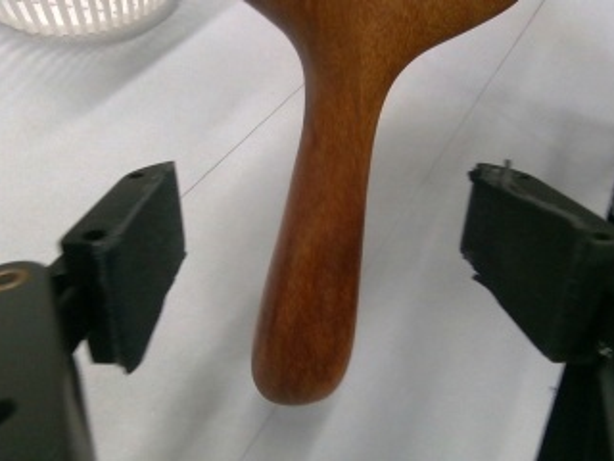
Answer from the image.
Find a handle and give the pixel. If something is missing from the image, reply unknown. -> 319,260
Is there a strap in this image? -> nope
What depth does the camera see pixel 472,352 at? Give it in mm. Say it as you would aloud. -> two hundred three millimetres
